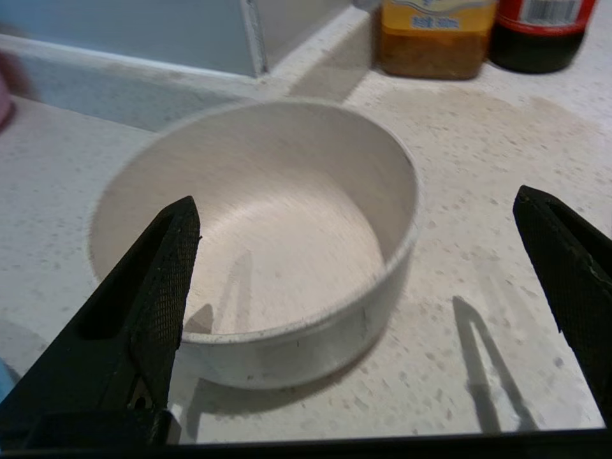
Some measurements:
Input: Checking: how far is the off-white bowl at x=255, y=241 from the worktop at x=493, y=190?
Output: 12.4 cm.
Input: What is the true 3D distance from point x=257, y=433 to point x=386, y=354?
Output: 5.4 cm.
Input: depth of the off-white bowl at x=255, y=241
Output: 19.9 cm.
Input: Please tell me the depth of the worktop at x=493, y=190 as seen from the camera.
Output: 20.8 cm.
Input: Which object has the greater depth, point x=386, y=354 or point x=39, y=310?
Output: Point x=39, y=310.
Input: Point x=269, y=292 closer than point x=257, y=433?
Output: No.
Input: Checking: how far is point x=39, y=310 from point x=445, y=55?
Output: 27.9 cm.
